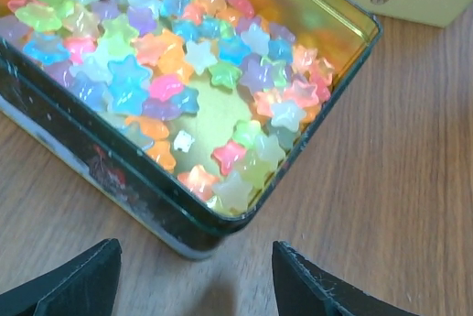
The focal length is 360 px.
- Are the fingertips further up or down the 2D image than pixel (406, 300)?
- Up.
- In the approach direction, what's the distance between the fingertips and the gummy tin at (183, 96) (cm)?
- Approx. 9.4 cm.
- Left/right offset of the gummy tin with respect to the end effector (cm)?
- 1.0 cm to the left.
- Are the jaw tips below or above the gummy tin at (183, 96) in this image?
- Below.
